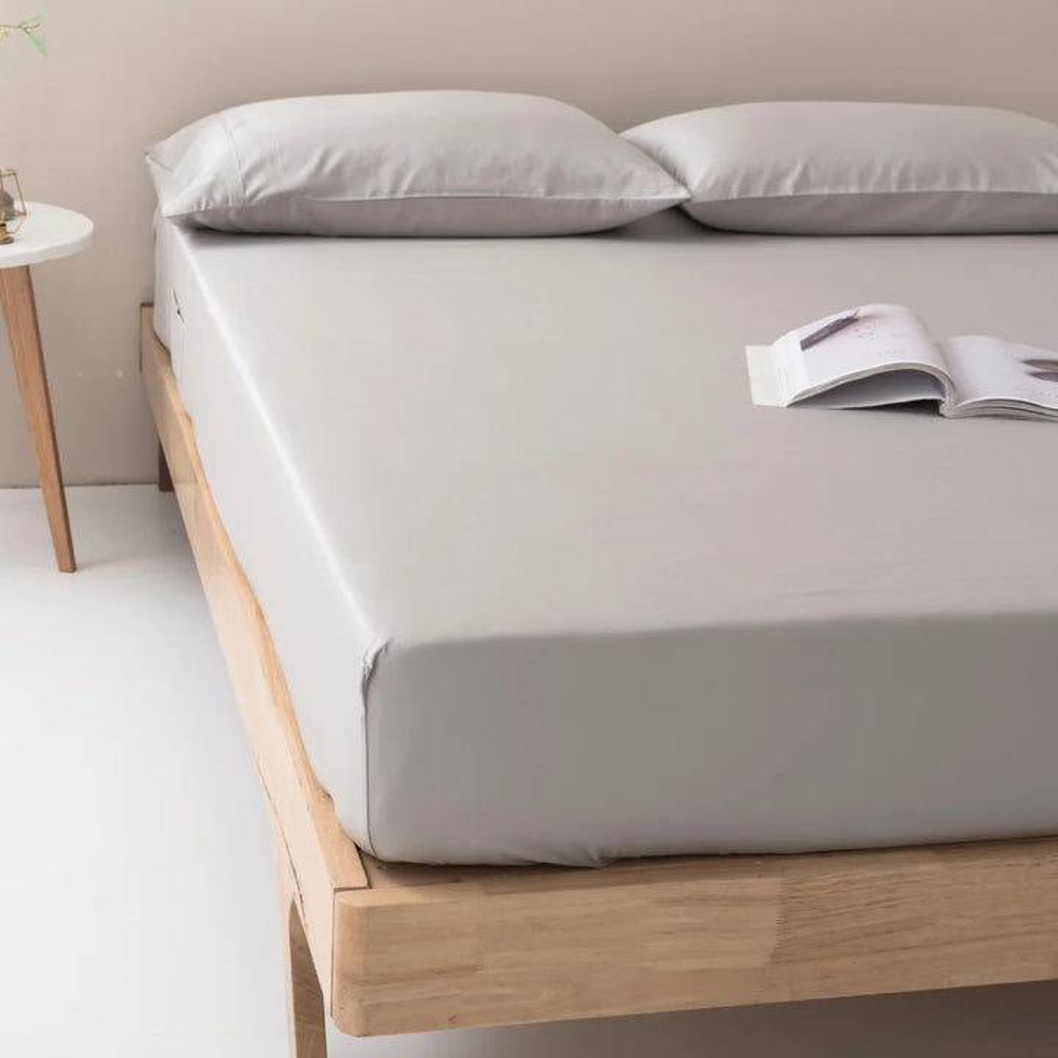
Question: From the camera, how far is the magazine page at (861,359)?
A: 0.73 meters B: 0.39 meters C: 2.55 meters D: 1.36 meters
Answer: C: 2.55 meters

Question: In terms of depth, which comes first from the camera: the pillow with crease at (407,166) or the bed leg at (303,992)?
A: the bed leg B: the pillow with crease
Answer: A: the bed leg

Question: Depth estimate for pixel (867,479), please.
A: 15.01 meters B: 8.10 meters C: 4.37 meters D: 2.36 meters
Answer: D: 2.36 meters

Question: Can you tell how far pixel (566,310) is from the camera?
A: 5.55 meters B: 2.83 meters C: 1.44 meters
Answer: B: 2.83 meters

